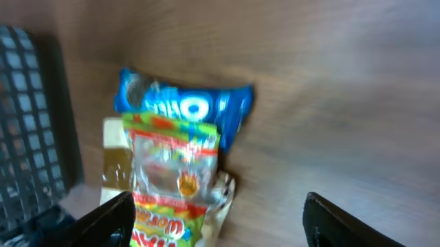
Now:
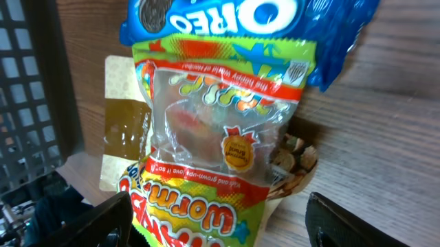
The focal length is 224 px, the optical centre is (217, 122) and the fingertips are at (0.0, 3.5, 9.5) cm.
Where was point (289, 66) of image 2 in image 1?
[208, 138]
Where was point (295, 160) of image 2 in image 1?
[225, 188]
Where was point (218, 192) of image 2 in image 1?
[175, 211]
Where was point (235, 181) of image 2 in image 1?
[185, 203]
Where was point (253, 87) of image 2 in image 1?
[189, 149]
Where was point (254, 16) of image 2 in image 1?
[188, 109]
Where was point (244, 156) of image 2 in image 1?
[192, 187]
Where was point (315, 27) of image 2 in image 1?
[220, 117]
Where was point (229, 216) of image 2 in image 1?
[180, 225]
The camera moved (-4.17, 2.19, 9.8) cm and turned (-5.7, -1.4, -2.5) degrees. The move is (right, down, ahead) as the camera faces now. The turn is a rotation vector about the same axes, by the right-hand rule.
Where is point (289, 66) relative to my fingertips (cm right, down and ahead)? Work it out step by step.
Same point in image 1: (208, 138)
Lens distortion: small
With the camera's turn undone = (208, 138) rotated by (5.7, 1.4, 2.5) degrees = (213, 115)
Parallax in x = 213 − 289 = -76 px
Pixels from centre = 213 − 217 = -4 px
Depth = (focal length × move right − pixels from centre × move ahead) ÷ parallax = (224 × (-4.17) − (-4) × 9.8) ÷ (-76) = (-934.08 − (-39.2)) ÷ (-76) = -894.88 ÷ (-76) = 11.8 cm
Right of the camera = (x − centre x) × depth ÷ focal length = (289 − 217) × 11.8 ÷ 224 = 3.8 cm
Down from the camera = (y − centre y) × depth ÷ focal length = (66 − 122) × 11.8 ÷ 224 = -3.0 cm
From the fingertips = (right, down, depth) − fingertips = (3.8, -3.0, 11.8) − (0.0, 3.5, 9.5) = (3.8, -6.5, 2.3) cm
Would closing now pinch that exact spot? no
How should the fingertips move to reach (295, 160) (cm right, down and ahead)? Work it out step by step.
Same point in image 1: (225, 188)
Lens distortion: small
With the camera's turn undone = (225, 188) rotated by (5.7, 1.4, 2.5) degrees = (228, 165)
Parallax in x = 228 − 295 = -67 px
Pixels from centre = 228 − 217 = 11 px
Depth = (focal length × move right − pixels from centre × move ahead) ÷ parallax = (224 × (-4.17) − 11 × 9.8) ÷ (-67) = (-934.08 − 107.8) ÷ (-67) = -1041.88 ÷ (-67) = 15.6 cm
Right of the camera = (x − centre x) × depth ÷ focal length = (295 − 217) × 15.6 ÷ 224 = 5.4 cm
Down from the camera = (y − centre y) × depth ÷ focal length = (160 − 122) × 15.6 ÷ 224 = 2.6 cm
From the fingertips = (right, down, depth) − fingertips = (5.4, 2.6, 15.6) − (0.0, 3.5, 9.5) = (5.4, -0.9, 6.1) cm
Would closing now pinch that exact spot? no
